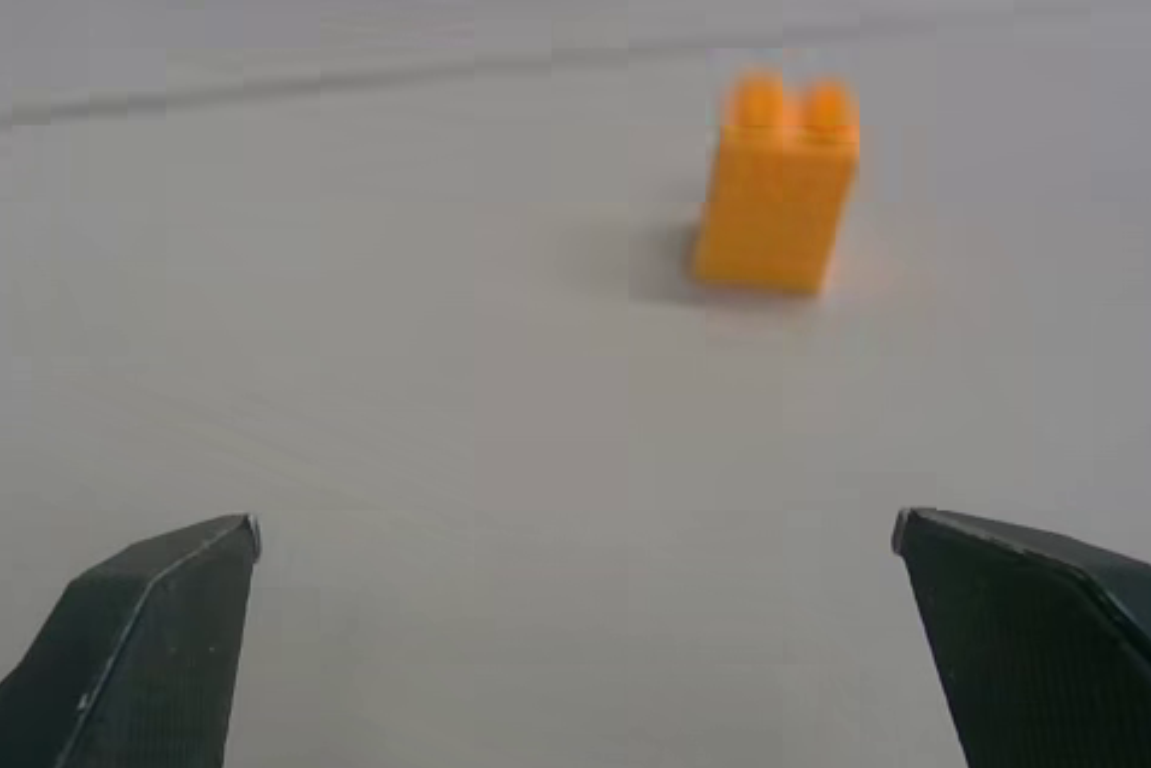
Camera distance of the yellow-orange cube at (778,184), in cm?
Maybe 21.1 cm.

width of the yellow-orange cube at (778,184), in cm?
Around 3.1 cm, I'd say.

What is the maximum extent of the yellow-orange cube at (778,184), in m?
I'd put the yellow-orange cube at (778,184) at 0.046 m.

